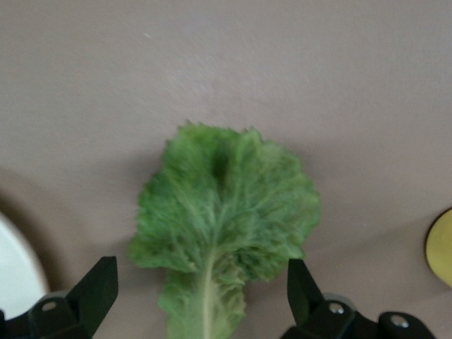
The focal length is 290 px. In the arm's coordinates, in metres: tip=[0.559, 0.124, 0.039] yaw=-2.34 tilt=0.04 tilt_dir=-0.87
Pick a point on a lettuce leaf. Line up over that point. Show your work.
Lettuce leaf: at (223, 208)
Spot straight below the gripper: (207, 248)
Error right in the image ~ 0.010 m
Error up in the image ~ 0.025 m
Image right, in the arm's axes = (cos(yaw), sin(yaw)) = (cos(-2.34), sin(-2.34)) = (-0.696, -0.718)
Image up, in the arm's axes = (-sin(yaw), cos(yaw)) = (0.718, -0.696)
Move = error right * image right + error up * image up = 0.010 * (-0.696, -0.718) + 0.025 * (0.718, -0.696) = (0.011, -0.025) m
New position = tip + move = (0.559, 0.124) + (0.011, -0.025) = (0.570, 0.099) m
Length of the move = sqrt(0.011**2 + (-0.025)**2) = 0.027 m
Lined up before the move (within 0.02 m)? 0.027 >= 0.02, so no
